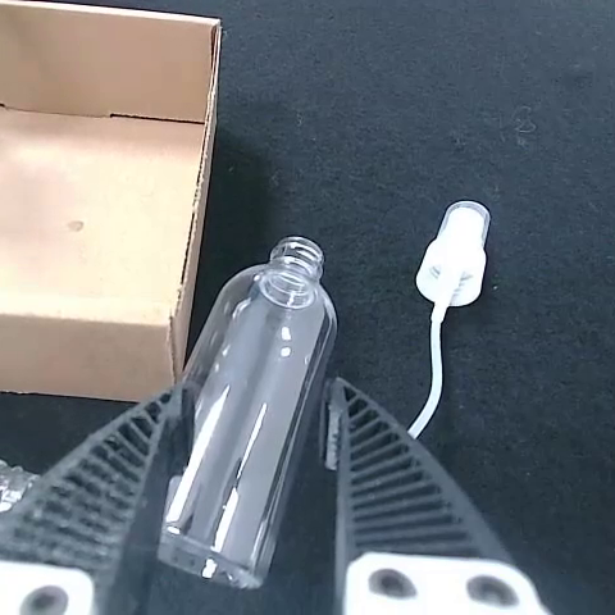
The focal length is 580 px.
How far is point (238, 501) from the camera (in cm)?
14.9
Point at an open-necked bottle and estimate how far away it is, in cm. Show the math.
Position in the image: (256, 385)
Endpoints: (196, 575), (297, 237)
Size in pixels = √((297 − 196)² + (575 − 237)²) = 353 px
Physical size ≈ 11.0 cm
Depth = focal length × physical size ÷ size in pixels = 580 × 11.0 ÷ 353 = 18.1 cm
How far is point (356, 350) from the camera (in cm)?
21.4
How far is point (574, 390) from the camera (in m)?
0.21
